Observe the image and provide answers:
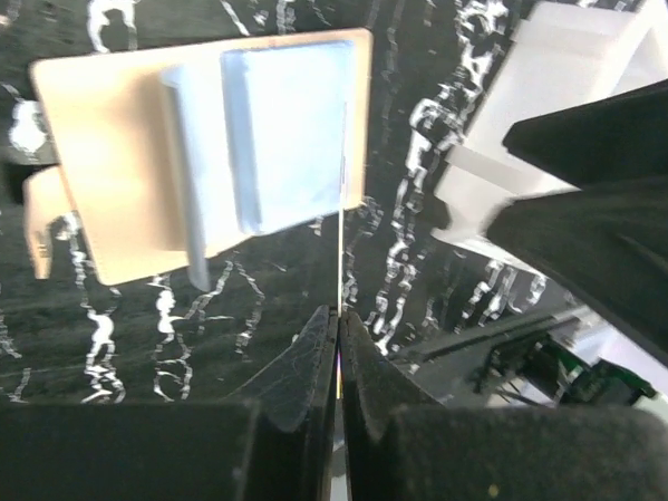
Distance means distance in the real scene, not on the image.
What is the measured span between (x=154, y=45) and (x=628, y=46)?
25.3 centimetres

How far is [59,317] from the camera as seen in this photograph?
0.775ft

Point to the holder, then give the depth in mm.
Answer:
(550, 87), 299 mm

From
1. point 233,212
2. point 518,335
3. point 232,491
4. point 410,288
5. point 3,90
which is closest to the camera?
point 232,491

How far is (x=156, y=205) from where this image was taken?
0.235m

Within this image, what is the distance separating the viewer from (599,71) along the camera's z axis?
0.902 ft

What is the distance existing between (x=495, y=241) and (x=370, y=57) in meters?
0.156

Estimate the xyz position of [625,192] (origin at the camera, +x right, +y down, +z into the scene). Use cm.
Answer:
(8.3, -1.6, 13.4)

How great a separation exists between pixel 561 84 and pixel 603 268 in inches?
7.58

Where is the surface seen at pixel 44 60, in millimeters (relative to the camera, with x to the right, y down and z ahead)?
(-110, -72, 185)

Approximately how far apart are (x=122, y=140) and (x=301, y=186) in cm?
9.3

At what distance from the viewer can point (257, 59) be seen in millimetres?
221

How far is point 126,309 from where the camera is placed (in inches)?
10.08

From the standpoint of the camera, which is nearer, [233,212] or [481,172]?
[233,212]

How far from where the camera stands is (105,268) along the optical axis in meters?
0.237

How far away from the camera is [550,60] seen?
303mm

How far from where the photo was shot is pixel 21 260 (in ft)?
0.703

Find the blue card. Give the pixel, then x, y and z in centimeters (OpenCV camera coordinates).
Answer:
(287, 132), at (-2.3, -6.0, 24.5)

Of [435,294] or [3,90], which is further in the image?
[435,294]
